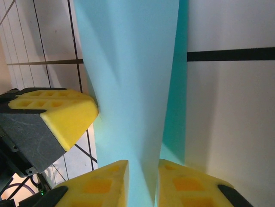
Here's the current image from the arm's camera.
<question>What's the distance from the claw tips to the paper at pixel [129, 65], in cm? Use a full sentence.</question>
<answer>The distance from the fingertips to the paper at pixel [129, 65] is 5.9 cm.</answer>
